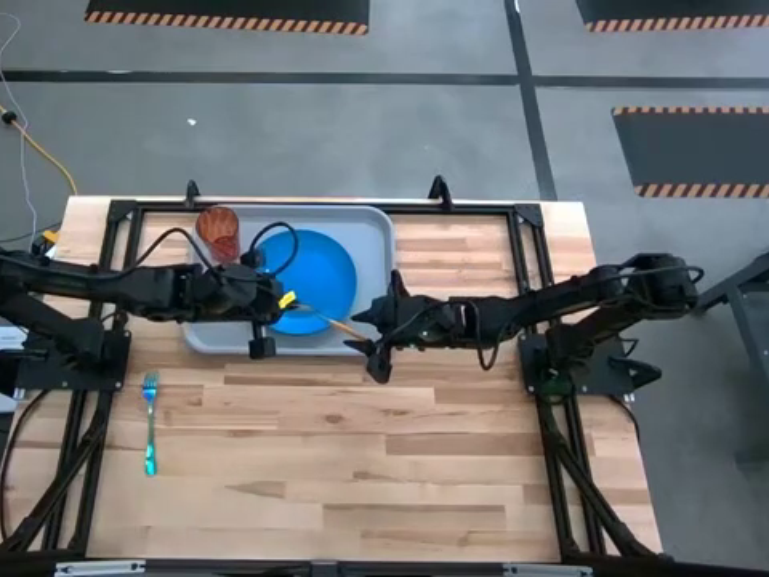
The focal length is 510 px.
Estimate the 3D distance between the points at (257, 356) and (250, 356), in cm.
1.9
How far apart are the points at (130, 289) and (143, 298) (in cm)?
2.3
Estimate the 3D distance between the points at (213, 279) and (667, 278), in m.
0.610
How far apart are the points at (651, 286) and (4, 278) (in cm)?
86.1
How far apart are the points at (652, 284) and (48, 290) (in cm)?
82.1
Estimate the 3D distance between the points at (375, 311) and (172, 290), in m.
0.324
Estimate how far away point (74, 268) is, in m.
0.696
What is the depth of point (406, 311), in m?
0.783
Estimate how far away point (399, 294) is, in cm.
90.9
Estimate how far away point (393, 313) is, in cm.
84.1
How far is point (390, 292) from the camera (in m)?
0.910
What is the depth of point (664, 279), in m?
0.681
